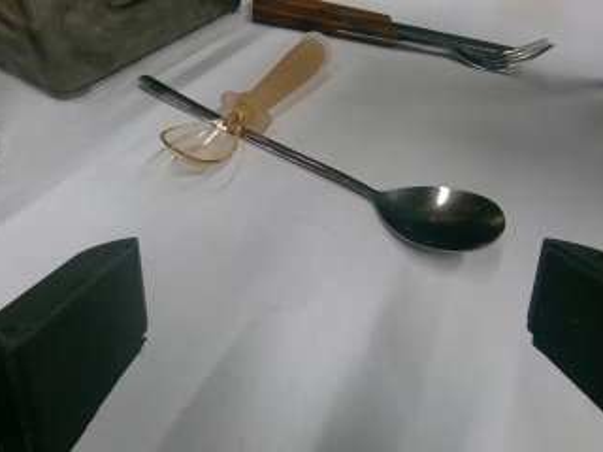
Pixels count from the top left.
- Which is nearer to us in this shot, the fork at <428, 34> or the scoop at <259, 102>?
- the scoop
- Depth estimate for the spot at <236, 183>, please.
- 17.7 cm
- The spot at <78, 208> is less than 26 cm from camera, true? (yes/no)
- yes
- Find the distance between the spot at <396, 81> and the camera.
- 25.2 cm
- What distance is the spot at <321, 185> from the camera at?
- 18.4 cm
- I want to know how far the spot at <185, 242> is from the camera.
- 15.5 cm
